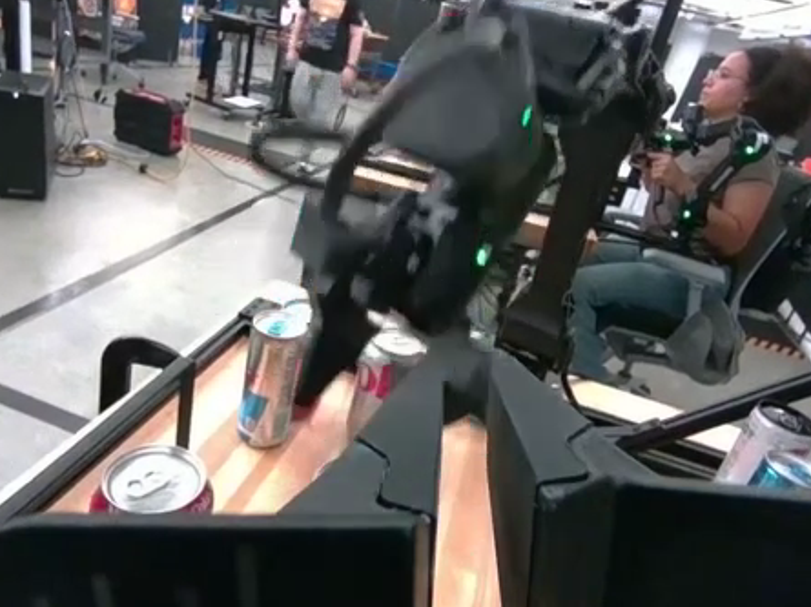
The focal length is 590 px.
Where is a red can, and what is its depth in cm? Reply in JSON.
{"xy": [153, 483], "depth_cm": 32.3}
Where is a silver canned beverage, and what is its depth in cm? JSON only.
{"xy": [786, 471], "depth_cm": 53.3}
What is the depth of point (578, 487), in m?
0.06
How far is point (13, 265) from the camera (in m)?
2.63
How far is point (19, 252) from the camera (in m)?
2.75
